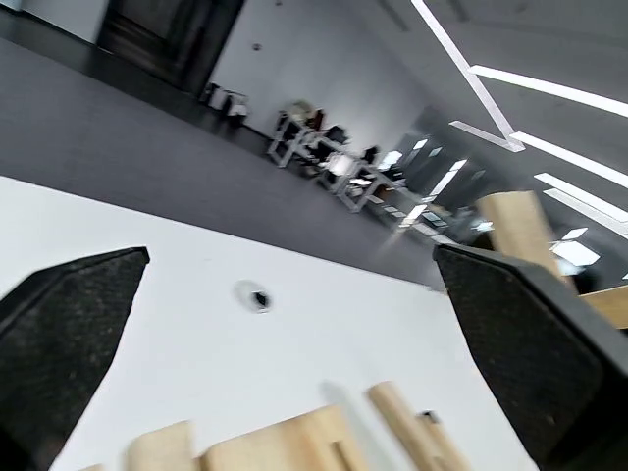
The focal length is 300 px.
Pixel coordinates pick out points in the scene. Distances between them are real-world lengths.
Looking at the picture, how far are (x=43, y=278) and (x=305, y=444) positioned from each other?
23.7 centimetres

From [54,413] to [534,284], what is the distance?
10.0cm

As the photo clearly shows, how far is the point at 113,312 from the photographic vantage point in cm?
7.9

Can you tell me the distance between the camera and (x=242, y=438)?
0.694 feet

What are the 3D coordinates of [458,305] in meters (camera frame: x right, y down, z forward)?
(0.042, 0.017, 0.084)

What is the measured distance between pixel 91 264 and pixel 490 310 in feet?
0.311

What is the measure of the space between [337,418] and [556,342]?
26.3 centimetres

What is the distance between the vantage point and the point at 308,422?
254 millimetres

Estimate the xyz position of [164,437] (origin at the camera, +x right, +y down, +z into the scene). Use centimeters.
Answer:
(-9.3, 12.2, 19.0)

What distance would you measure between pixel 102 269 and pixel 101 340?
0.018 meters

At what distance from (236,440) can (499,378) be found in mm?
200

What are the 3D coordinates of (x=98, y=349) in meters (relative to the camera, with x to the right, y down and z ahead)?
(-0.052, 0.025, 0.073)

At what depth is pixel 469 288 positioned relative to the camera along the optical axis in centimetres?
7.9

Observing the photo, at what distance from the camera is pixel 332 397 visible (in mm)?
334

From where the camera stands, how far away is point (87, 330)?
0.069 m

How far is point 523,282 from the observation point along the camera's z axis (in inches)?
2.39

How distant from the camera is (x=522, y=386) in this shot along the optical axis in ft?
0.200

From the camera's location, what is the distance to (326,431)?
258 mm
